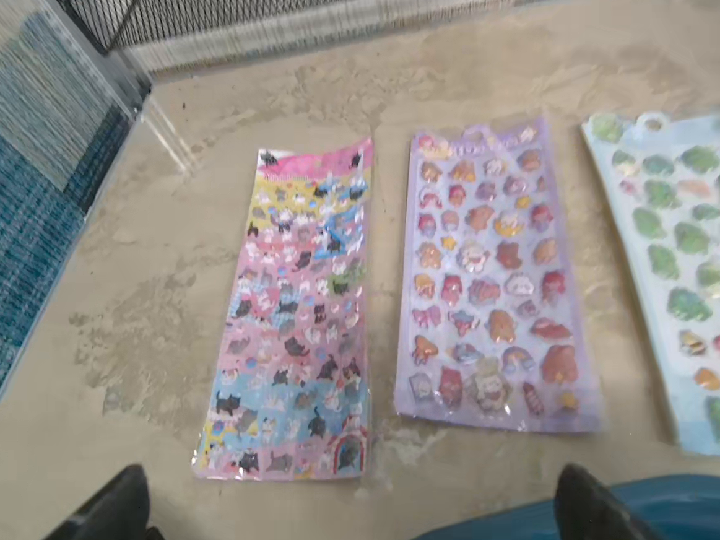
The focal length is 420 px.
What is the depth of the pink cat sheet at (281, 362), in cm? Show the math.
True size ≈ 22.2 cm
Edges: (281, 481), (283, 151)
Size in the image = √((283 − 281)² + (481 − 151)²) = 330 px
Depth = focal length × true size / size in the image = 420 × 22.2 / 330 = 28.3 cm
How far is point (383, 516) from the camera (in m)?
0.193
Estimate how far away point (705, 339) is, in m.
0.200
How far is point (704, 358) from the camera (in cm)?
19.5
